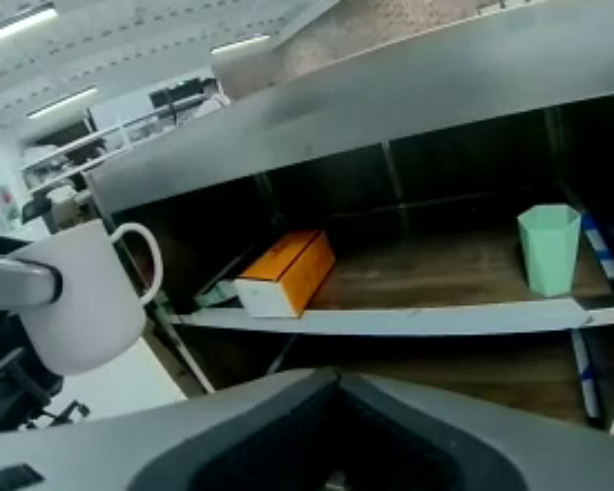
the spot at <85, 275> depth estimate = 21 cm.
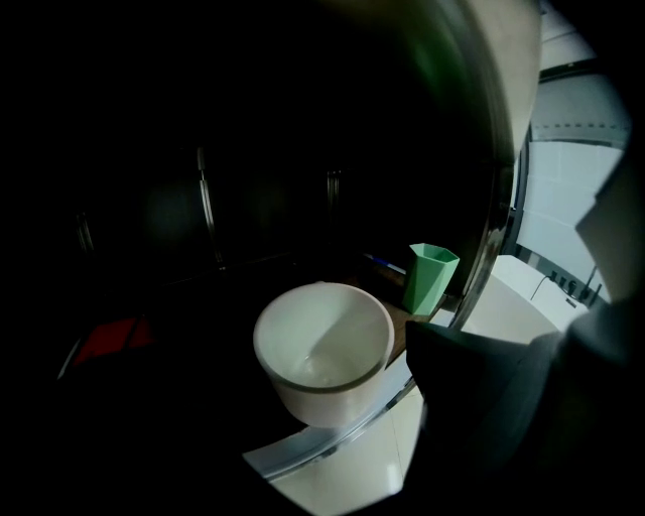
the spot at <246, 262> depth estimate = 38 cm.
